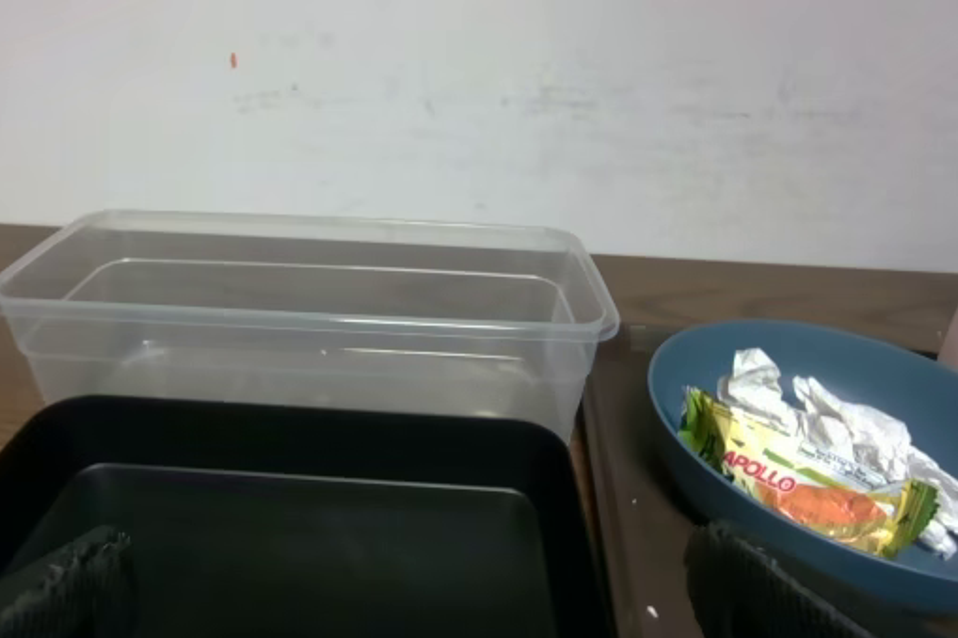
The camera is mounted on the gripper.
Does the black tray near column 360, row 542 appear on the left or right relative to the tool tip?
left
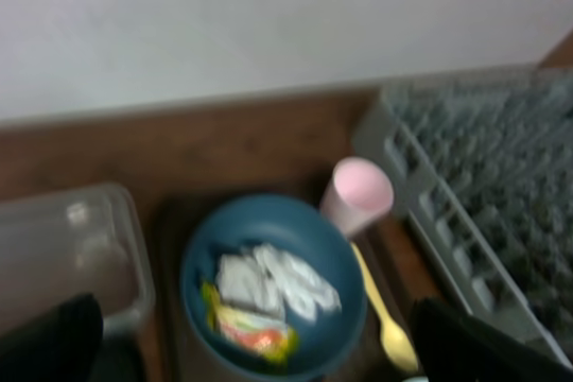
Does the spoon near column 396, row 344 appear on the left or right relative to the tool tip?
right
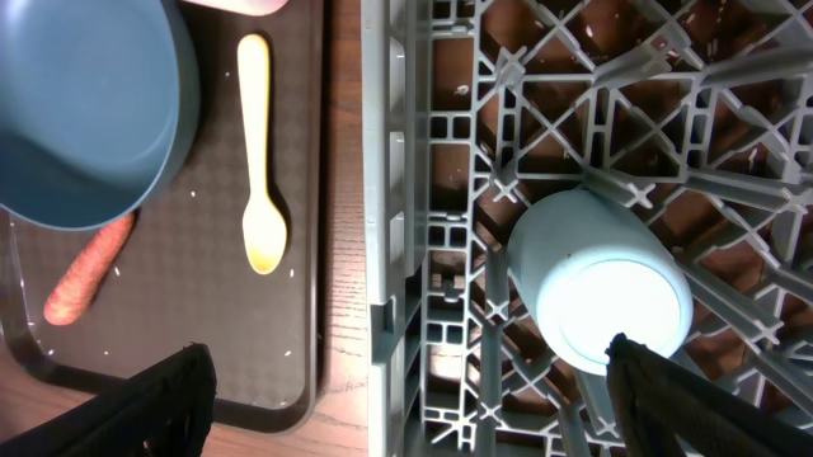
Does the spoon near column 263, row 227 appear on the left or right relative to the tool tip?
left
